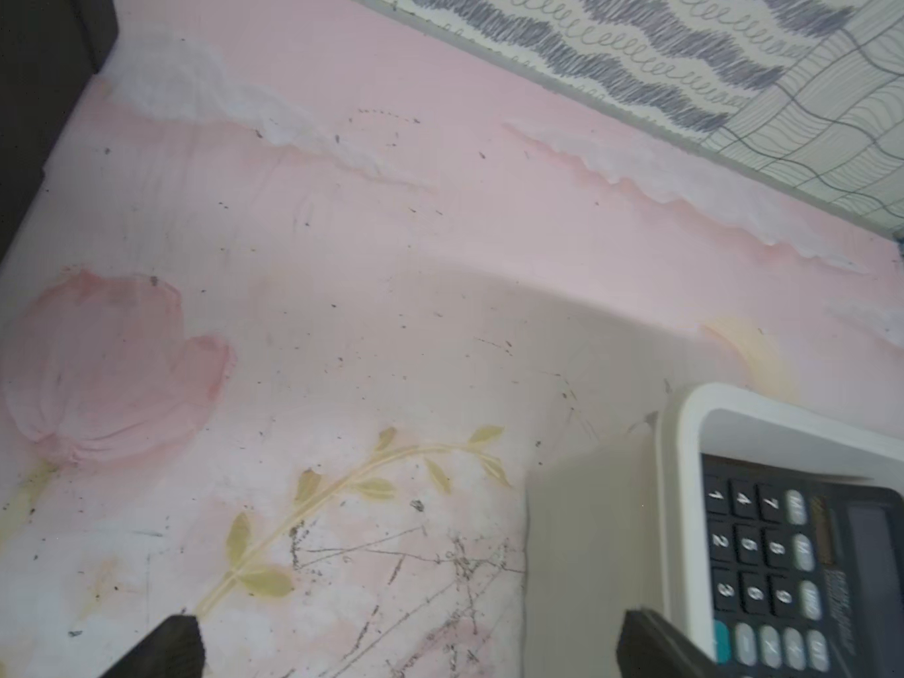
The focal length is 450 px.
How far forward of the tool tip is the black calculator at pixel (822, 604), along the tool axis?
Around 97 millimeters forward.

Which way is the black calculator at pixel (822, 604) from the gripper, left or right?
Right for the black calculator at pixel (822, 604).

